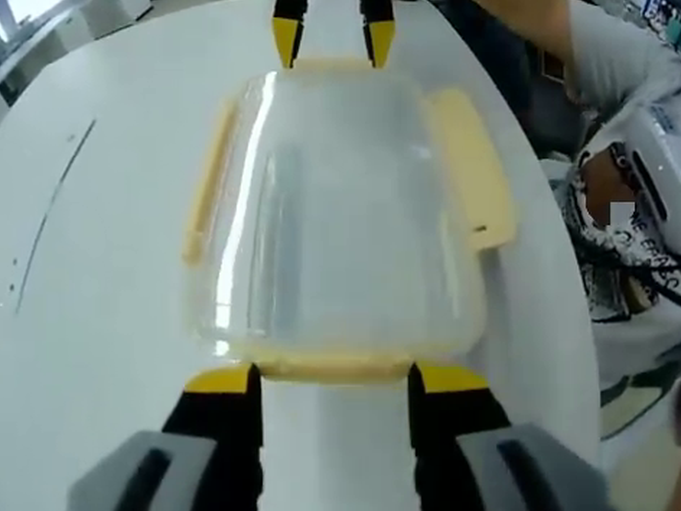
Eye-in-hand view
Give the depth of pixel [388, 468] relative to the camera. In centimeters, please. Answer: 15.7 centimeters
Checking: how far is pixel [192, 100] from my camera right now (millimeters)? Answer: 305 millimeters
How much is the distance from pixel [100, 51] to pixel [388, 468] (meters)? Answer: 0.928 meters
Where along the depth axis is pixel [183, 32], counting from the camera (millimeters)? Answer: 413 millimeters
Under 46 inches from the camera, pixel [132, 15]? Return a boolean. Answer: false
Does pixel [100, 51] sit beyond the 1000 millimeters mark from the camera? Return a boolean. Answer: false
